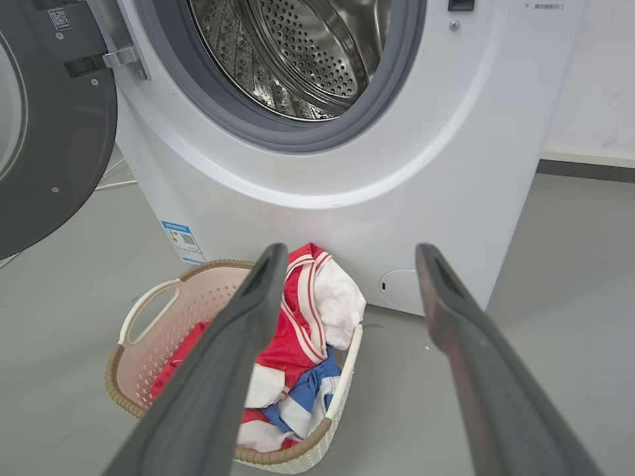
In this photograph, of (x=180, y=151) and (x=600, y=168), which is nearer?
(x=180, y=151)

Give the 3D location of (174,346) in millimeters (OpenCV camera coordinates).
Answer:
(-217, 165, 519)

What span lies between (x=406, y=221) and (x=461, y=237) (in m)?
0.073

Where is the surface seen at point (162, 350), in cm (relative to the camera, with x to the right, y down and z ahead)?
(-22.6, 16.4, 49.8)

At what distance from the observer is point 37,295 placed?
771 mm

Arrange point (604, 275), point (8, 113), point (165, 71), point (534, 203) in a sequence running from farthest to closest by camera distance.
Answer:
point (534, 203) > point (604, 275) > point (165, 71) > point (8, 113)

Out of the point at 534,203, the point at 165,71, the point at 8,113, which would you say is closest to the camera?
the point at 8,113

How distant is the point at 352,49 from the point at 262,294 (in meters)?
0.722

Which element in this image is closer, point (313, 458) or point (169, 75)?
point (313, 458)

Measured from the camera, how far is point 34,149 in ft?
1.356

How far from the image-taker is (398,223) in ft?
1.421

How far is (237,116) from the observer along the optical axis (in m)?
0.454

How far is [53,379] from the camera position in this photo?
0.597 meters

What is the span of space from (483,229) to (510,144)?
11.4 cm

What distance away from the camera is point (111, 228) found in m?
0.934

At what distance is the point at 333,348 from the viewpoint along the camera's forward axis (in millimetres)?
503

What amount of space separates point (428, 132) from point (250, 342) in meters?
0.338

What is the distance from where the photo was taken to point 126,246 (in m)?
0.863

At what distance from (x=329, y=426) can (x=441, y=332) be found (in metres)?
0.301

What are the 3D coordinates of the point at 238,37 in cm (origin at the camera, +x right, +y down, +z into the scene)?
(-16.5, -42.2, 69.0)

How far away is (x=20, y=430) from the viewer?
1.752 ft

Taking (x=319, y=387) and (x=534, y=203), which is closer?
(x=319, y=387)

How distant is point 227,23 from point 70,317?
679 millimetres
